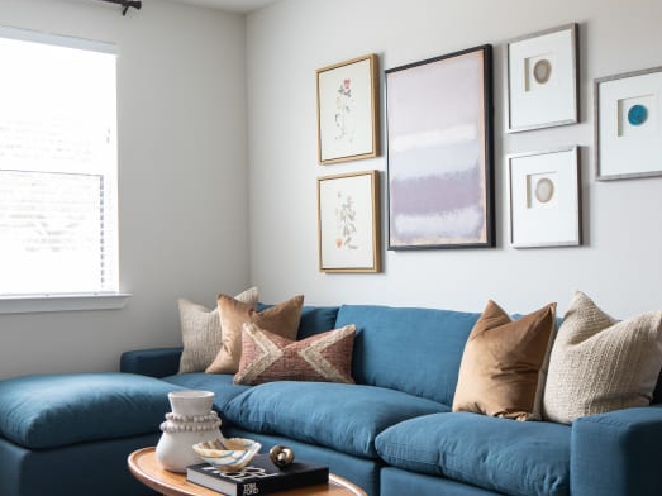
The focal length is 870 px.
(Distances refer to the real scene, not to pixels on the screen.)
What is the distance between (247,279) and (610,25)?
266 cm

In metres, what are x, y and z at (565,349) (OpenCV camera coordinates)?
(0.80, 0.36, 3.14)

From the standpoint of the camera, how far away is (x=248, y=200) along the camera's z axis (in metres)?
5.52

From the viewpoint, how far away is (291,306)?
454 cm

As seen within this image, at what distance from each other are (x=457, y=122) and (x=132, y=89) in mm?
1889

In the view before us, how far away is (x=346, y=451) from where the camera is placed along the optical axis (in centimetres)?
339

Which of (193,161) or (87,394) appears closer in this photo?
(87,394)

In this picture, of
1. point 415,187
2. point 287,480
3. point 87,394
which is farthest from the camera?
point 415,187

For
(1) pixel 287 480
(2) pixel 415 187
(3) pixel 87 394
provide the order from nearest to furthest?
(1) pixel 287 480 → (3) pixel 87 394 → (2) pixel 415 187

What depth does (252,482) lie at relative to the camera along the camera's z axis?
2.38 metres

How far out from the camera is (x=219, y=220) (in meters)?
5.35

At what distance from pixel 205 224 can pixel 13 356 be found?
4.76 feet

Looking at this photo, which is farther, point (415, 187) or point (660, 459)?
point (415, 187)

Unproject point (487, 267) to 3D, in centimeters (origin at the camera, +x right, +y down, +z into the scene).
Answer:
(72, 10, 419)

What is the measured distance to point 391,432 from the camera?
3.22m

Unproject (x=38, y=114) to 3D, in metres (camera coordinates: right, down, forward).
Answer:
(-1.58, -0.73, 4.58)

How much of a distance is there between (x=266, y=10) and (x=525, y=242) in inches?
93.0

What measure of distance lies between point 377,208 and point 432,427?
70.4 inches

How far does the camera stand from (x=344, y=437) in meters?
3.35

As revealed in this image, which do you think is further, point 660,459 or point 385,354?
point 385,354

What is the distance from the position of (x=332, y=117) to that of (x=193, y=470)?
279cm

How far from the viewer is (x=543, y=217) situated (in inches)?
156

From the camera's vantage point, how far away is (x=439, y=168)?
14.4 feet
